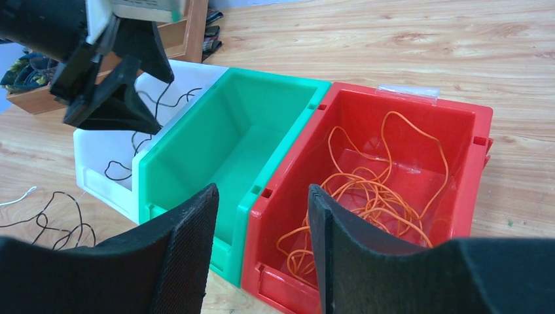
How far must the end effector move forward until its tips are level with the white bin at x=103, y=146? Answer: 13.5 cm
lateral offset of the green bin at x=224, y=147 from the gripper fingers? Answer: 5.2 cm left
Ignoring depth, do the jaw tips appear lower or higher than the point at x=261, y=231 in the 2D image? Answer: Higher
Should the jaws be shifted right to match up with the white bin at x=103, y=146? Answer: No
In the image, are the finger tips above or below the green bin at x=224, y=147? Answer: Below
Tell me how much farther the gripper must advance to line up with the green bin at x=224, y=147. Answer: 13.3 cm
